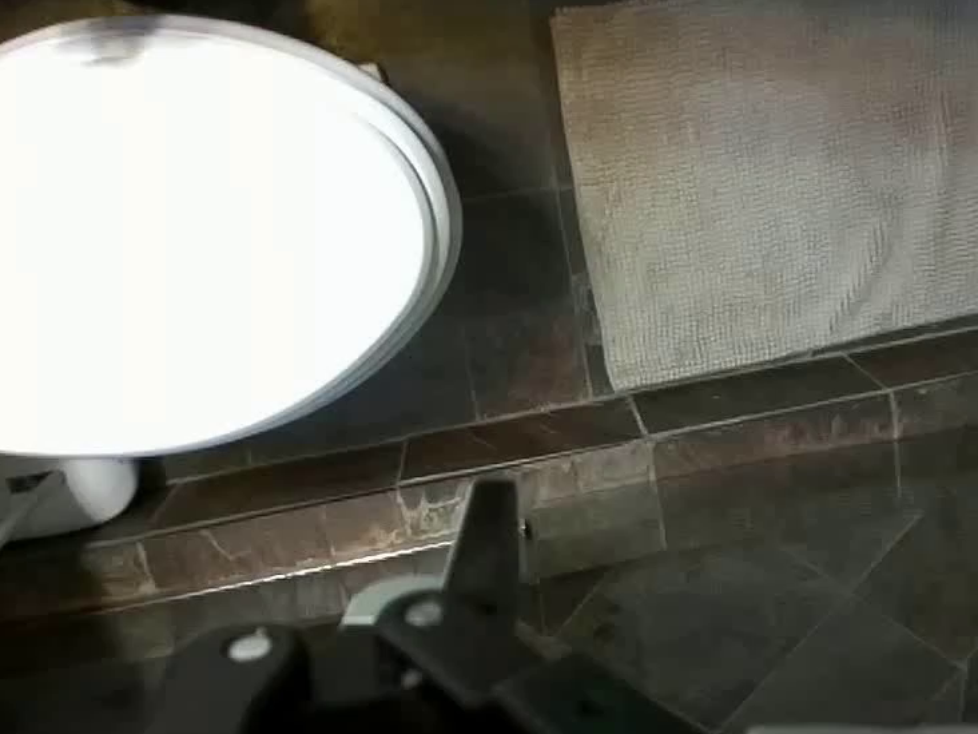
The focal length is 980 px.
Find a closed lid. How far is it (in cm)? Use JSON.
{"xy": [151, 243], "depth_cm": 81.2}
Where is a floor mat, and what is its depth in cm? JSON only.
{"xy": [807, 162], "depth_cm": 124.0}
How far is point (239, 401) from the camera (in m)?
0.871
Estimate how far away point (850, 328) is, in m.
1.324
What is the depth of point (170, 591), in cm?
115.6
